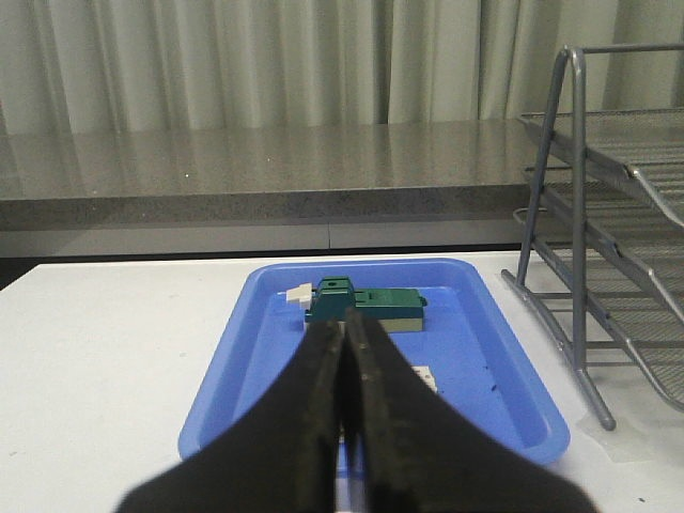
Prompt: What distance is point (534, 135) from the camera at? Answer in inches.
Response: 22.4

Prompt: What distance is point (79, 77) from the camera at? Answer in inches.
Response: 47.7

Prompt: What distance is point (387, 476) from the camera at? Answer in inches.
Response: 2.5

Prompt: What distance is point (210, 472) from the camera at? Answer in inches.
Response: 2.5

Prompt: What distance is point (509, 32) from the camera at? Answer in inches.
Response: 45.4

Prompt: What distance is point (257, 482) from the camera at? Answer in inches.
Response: 2.4

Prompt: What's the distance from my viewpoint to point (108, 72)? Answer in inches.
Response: 48.7

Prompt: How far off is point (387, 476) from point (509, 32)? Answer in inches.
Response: 48.8

